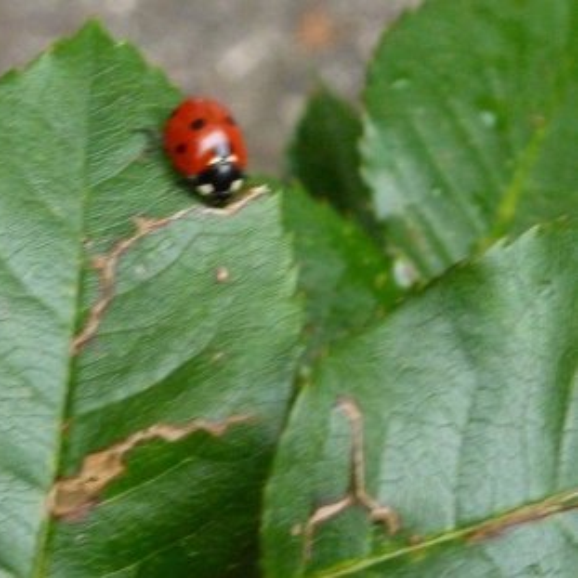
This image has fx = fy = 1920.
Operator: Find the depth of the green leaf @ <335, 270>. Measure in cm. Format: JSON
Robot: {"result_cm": 13.9}
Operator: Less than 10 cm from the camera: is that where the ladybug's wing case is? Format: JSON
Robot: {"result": false}
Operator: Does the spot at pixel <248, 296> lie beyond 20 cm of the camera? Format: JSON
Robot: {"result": false}
